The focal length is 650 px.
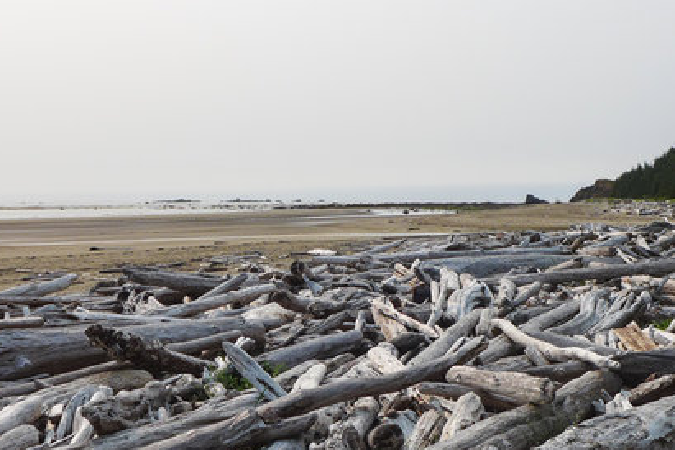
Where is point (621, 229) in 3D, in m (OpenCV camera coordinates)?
(9.92, 0.16, 21.52)

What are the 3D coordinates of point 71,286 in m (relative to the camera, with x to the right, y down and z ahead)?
(-5.91, 1.39, 15.63)

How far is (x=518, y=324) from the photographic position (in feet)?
26.7

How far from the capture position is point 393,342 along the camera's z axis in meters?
7.58

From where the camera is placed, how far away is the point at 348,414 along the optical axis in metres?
5.60

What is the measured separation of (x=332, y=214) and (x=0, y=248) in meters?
33.5

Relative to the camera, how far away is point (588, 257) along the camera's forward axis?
1355 cm

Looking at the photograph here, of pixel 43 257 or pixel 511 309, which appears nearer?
pixel 511 309

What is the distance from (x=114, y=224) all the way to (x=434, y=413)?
141 feet

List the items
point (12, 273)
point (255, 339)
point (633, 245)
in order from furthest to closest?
point (12, 273)
point (633, 245)
point (255, 339)

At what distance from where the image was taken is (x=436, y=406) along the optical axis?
5.49 m

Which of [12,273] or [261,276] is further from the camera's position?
[12,273]

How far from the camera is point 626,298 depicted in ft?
29.3

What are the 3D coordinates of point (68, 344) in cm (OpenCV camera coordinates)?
(-303, 136, 793)

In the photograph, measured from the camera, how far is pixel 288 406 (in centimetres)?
557

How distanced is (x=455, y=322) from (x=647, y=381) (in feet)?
9.91

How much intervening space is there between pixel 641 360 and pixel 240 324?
5.20 metres

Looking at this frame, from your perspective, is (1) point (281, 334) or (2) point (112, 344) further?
(1) point (281, 334)

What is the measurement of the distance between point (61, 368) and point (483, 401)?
5059 millimetres

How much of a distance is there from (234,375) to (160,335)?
1689mm

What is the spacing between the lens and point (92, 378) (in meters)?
7.21

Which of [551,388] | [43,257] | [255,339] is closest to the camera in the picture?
[551,388]

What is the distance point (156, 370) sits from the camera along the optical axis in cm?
731
